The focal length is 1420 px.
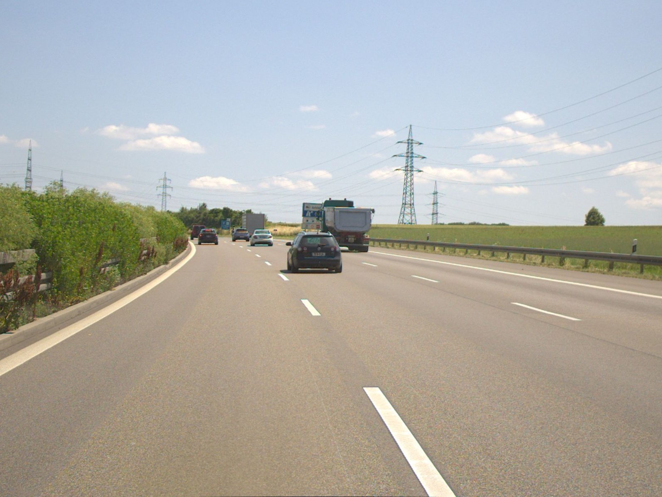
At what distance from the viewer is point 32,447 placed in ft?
32.3

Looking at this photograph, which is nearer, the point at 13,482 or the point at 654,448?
the point at 13,482

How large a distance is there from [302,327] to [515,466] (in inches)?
500

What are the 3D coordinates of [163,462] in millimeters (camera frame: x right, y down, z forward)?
(-1103, 1398, 9305)

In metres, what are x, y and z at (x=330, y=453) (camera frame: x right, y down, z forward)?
(0.00, 1.38, 9.65)

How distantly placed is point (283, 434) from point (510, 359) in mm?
6567

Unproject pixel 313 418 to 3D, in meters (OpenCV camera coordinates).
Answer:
(-0.14, 1.36, 11.43)

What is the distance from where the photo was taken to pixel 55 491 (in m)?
8.20

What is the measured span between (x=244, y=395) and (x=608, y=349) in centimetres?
671

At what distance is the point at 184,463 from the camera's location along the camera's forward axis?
362 inches

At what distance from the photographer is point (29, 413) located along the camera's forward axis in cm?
1166

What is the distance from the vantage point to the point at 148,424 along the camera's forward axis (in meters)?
11.0

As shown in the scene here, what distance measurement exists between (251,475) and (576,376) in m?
6.60

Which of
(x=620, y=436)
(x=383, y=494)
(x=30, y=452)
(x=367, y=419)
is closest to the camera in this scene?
(x=383, y=494)

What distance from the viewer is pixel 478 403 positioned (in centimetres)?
1232

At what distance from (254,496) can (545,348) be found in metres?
10.5

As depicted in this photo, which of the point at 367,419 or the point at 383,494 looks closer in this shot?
the point at 383,494

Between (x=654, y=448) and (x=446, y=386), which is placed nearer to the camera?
(x=654, y=448)

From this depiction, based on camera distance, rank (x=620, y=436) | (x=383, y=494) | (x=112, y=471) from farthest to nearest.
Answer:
(x=620, y=436)
(x=112, y=471)
(x=383, y=494)

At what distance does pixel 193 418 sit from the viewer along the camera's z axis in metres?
11.4

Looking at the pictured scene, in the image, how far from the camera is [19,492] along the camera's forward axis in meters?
8.21

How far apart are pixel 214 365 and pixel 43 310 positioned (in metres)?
8.02

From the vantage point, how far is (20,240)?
21515mm
